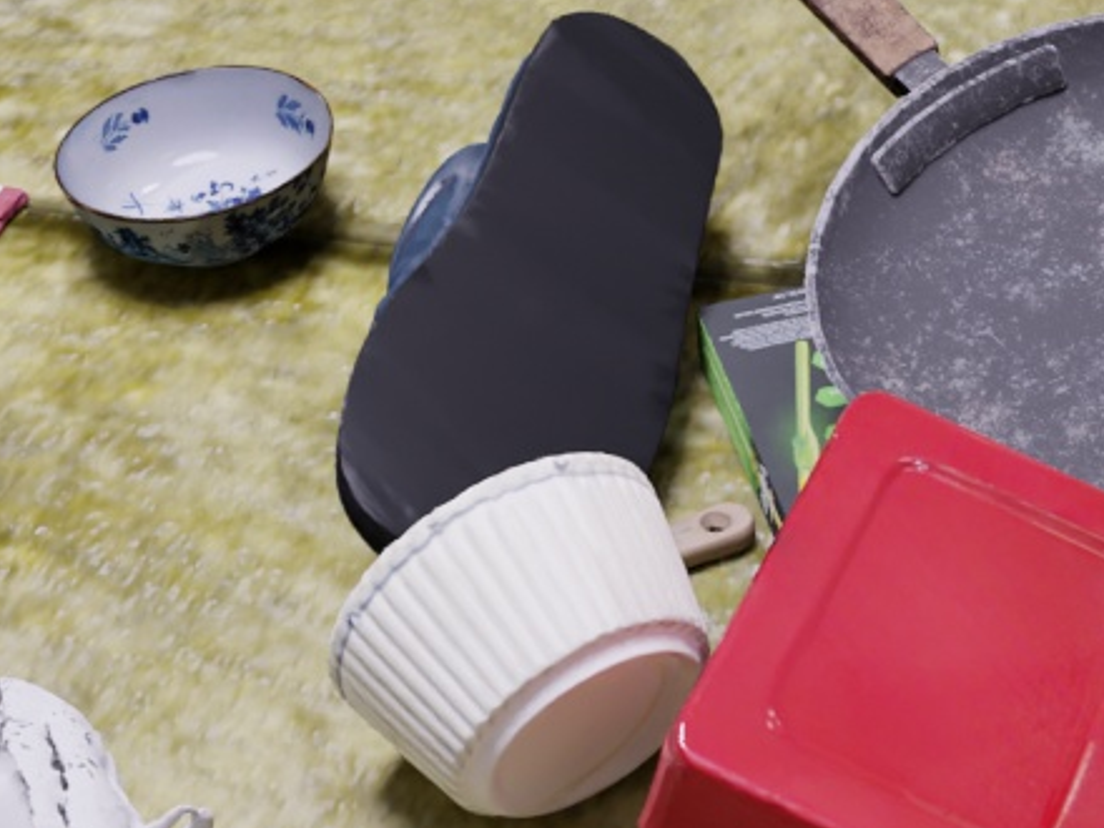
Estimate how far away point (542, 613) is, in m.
0.662
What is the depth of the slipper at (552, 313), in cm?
83.8
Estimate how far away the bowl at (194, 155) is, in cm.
94.5
